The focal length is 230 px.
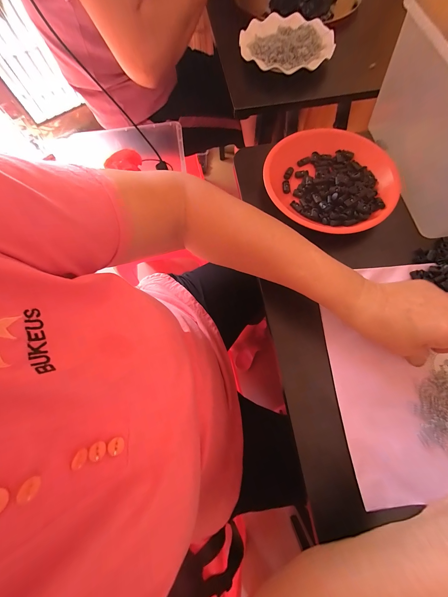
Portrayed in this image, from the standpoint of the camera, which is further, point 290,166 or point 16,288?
point 290,166

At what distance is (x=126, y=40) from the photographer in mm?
423

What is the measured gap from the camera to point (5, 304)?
13.7cm

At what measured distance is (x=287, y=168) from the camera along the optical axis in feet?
1.186

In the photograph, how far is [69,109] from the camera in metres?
1.334

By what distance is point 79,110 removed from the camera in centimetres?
135.0

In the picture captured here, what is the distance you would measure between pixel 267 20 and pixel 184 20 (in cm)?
18.6

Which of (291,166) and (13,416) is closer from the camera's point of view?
(13,416)

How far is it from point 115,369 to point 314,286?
7.88 inches

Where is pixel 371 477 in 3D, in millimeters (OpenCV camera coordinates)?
(152, 184, 228)

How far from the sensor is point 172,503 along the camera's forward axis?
18.7 cm

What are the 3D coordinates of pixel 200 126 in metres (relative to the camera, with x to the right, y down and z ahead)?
(-0.075, -0.561, 0.736)

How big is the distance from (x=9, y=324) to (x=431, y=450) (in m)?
0.386

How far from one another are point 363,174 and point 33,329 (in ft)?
1.420

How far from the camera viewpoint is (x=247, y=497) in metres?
0.420

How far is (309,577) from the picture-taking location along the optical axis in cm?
18.8

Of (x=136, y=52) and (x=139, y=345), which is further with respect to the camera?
(x=136, y=52)

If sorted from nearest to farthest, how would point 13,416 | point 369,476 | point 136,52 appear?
point 13,416
point 369,476
point 136,52

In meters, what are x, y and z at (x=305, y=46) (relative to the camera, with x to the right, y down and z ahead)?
(0.158, -0.483, 0.427)

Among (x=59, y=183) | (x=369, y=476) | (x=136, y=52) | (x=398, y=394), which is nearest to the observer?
(x=59, y=183)

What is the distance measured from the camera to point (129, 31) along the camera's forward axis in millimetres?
416

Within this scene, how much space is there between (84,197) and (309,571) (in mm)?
361

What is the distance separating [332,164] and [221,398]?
0.415 meters
